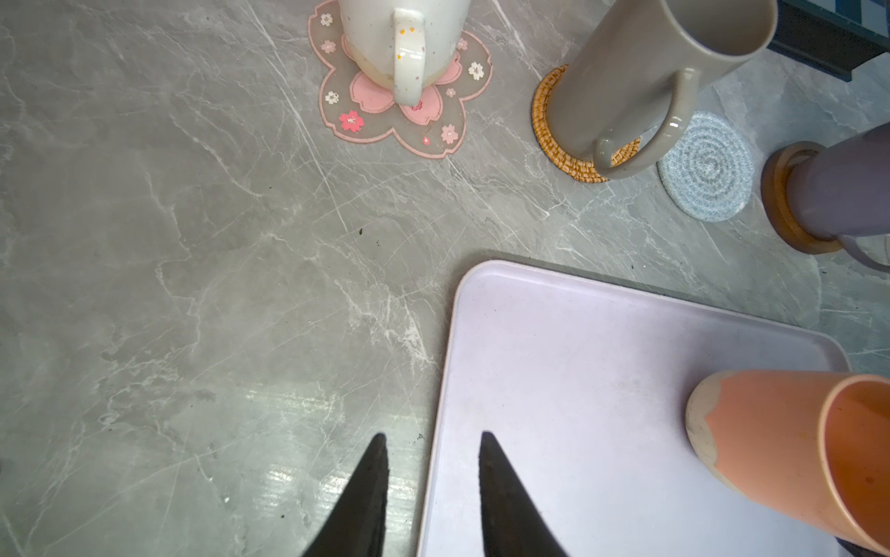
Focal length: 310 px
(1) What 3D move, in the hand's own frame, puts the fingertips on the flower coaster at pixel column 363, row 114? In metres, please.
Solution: It's 0.054 metres left, 0.082 metres up and 0.218 metres forward in the gripper's frame.
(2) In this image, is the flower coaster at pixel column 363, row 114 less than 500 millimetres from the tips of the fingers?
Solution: yes
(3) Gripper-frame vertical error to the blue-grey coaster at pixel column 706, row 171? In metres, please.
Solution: Move the gripper 0.036 metres up.
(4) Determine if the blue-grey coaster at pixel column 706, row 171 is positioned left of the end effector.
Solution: no
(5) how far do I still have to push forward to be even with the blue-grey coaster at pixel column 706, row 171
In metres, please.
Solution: It's 0.244 metres.
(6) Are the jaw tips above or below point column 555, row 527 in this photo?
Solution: The jaw tips appear above point column 555, row 527 in the photo.
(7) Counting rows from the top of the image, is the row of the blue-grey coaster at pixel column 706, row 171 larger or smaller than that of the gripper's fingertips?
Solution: The row number is smaller for the blue-grey coaster at pixel column 706, row 171.
